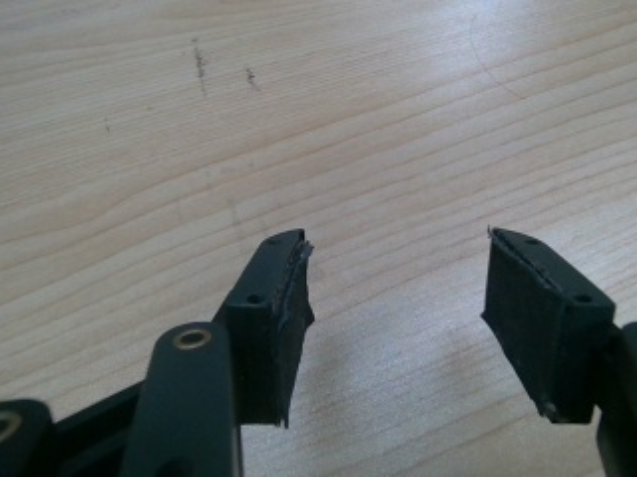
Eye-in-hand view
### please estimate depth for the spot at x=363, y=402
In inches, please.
4.7 inches

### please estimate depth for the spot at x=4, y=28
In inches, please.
9.2 inches

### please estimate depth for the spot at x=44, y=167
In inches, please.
7.1 inches

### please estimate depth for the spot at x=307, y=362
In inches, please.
5.0 inches

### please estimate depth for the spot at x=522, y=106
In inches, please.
6.5 inches

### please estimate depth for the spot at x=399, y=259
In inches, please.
5.5 inches

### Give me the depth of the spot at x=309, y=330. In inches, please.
5.2 inches

